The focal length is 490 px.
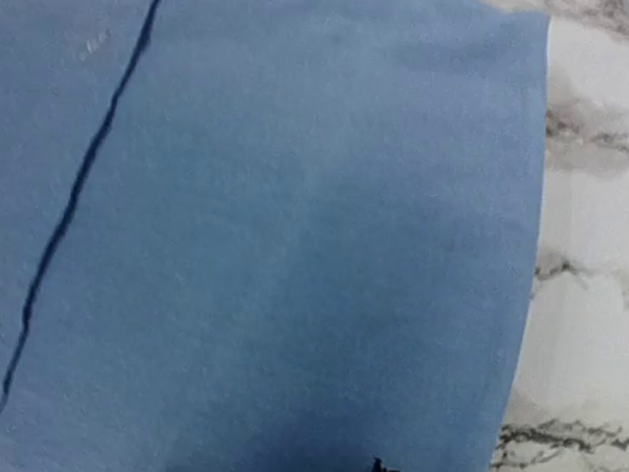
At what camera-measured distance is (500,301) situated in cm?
12.3

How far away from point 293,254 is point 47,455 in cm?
9.0

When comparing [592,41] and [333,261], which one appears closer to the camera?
[333,261]

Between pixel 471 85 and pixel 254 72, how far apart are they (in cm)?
6.6

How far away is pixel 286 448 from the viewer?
4.46 inches

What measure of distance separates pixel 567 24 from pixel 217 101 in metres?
0.129

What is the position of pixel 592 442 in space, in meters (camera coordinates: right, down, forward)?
(0.084, 0.059, 0.120)

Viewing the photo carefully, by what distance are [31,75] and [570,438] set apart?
21.0 centimetres

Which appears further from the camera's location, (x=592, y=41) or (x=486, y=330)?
(x=592, y=41)

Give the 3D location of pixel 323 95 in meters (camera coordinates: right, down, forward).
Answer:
(0.003, -0.041, 0.140)

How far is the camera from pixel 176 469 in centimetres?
11.1

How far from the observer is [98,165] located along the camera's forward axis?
13.6 centimetres

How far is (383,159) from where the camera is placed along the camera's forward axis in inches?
5.27

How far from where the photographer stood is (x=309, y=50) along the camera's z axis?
5.67 inches

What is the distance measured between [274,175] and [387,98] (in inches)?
1.59

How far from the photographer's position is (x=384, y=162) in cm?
13.4

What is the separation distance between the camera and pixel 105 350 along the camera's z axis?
0.121 m

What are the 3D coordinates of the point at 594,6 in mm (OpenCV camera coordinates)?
(110, -88, 155)

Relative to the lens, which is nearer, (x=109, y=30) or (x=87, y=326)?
(x=87, y=326)

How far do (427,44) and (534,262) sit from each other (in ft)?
0.238

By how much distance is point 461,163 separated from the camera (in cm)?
13.3
